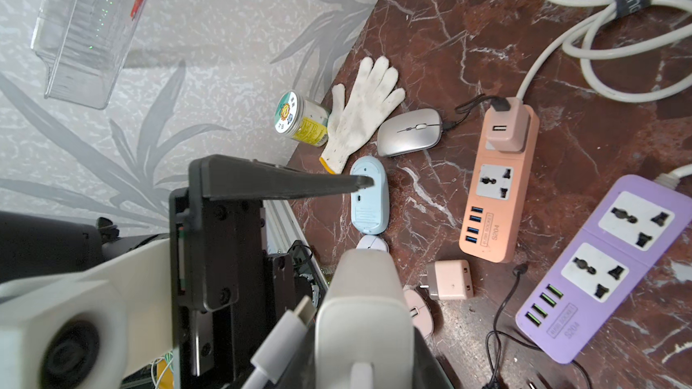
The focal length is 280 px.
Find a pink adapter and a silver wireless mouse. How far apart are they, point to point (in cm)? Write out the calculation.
Pink adapter: at (507, 124), depth: about 25.8 cm
Silver wireless mouse: at (408, 133), depth: about 39.5 cm
Offset across the image: about 7.0 cm
Depth offset = 39.5 - 25.8 = 13.7 cm
Distance = sqrt(offset across the image^2 + depth offset^2) = sqrt(7.0^2 + 13.7^2) = 15.4 cm
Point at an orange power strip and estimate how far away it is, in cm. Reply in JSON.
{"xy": [498, 188], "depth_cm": 29.6}
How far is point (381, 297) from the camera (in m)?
0.07
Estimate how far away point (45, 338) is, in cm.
7.4
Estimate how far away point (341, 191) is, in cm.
13.6
